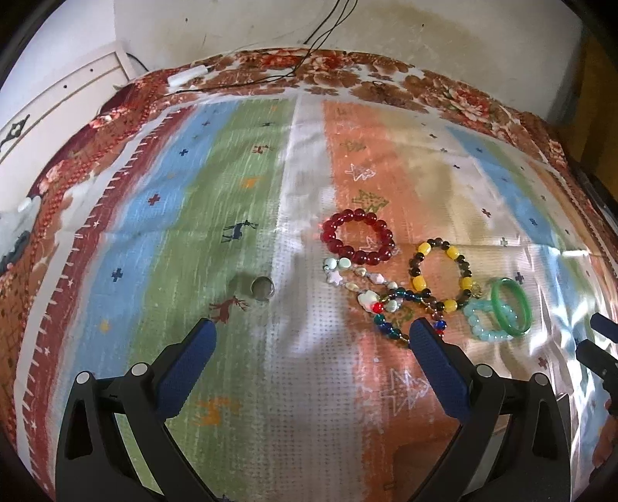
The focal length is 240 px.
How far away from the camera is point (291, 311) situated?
18.6 centimetres

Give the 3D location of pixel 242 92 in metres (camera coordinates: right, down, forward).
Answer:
(-0.180, -0.413, 0.482)

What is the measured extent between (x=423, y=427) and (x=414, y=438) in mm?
12

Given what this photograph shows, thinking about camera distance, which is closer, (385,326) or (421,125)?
(385,326)

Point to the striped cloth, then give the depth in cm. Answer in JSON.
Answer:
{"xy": [247, 192], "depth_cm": 26.3}

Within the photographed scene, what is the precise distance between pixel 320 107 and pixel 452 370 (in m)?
0.50

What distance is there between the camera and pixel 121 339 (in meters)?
0.15

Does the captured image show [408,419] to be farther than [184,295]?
No

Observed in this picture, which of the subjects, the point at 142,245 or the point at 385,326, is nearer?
the point at 385,326

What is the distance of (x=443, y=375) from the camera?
0.07 m

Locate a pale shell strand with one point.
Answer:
[355, 279]

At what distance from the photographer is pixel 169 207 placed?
24.4 cm

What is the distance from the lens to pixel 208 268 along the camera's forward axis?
20.2 cm

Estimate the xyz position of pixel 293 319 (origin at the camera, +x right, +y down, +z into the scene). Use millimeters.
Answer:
(-15, 51, 182)

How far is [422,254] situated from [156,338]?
261 millimetres

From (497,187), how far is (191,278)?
50.2 centimetres

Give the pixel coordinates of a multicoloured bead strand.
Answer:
(401,313)

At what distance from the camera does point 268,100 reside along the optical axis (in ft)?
1.46

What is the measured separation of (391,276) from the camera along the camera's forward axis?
216 mm

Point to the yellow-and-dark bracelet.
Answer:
[443,276]

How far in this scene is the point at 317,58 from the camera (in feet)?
2.00

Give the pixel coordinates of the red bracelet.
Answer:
(359,236)
